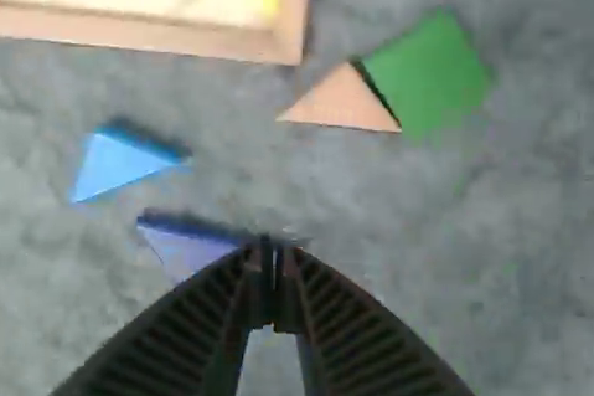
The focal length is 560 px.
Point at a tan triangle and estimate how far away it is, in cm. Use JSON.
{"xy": [340, 102], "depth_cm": 20.9}
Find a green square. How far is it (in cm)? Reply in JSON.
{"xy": [427, 73], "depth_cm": 20.4}
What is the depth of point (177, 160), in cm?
21.1
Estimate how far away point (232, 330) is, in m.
0.102
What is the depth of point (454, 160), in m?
0.219
